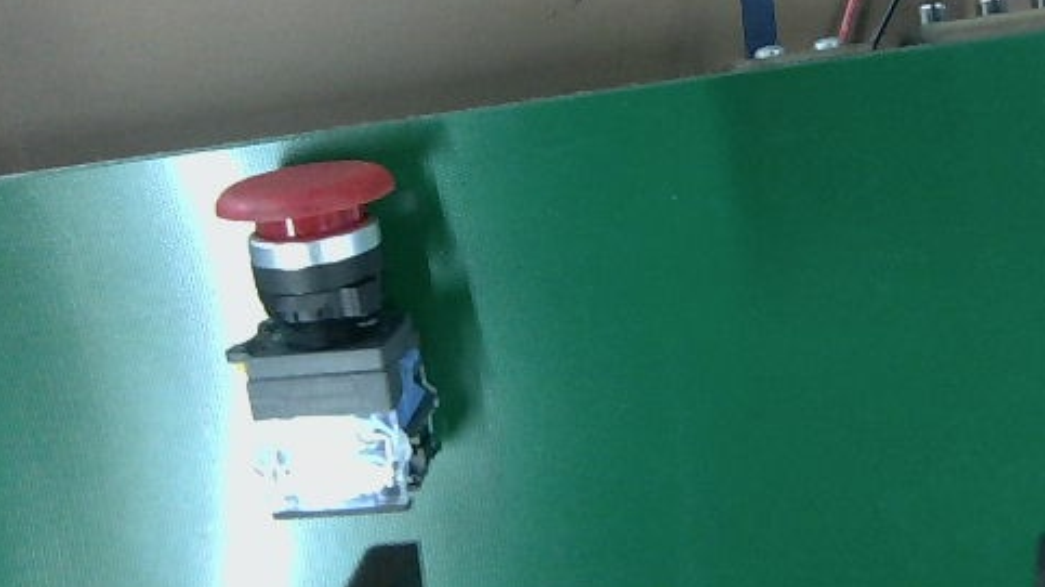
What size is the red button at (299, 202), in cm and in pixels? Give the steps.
True size: about 4.0 cm
Edge pixels: (217, 213), (393, 191)
Size in pixels = sqrt((393 - 217)^2 + (213 - 191)^2) = 177 px
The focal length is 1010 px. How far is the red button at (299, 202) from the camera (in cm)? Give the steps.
Depth = focal length * true size / size in pixels = 1010 * 4.0 / 177 = 22.8 cm
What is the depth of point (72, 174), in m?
0.25
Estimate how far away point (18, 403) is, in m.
0.26
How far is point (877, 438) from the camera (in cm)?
25.6
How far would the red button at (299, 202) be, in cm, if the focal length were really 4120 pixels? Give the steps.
Depth = focal length * true size / size in pixels = 4120 * 4.0 / 177 = 93.1 cm
